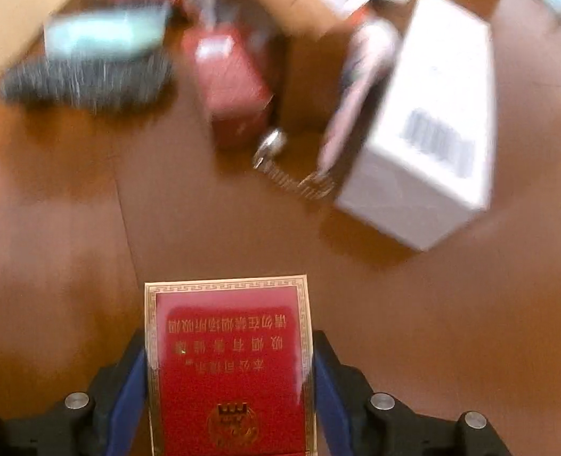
how far away is the point at column 146, row 388 from the camera in this shot
Roughly 9.6 cm.
Let me know the depth of the point at column 392, row 429.
Roughly 6.8 cm.
i need the depth for the point at column 389, row 230
Roughly 16.2 cm.
Estimate how far from the lens the point at column 199, row 141 is.
Roughly 17.6 cm.
Could you work out the distance between the point at column 285, row 351 and the point at column 199, row 141?
Roughly 12.3 cm.
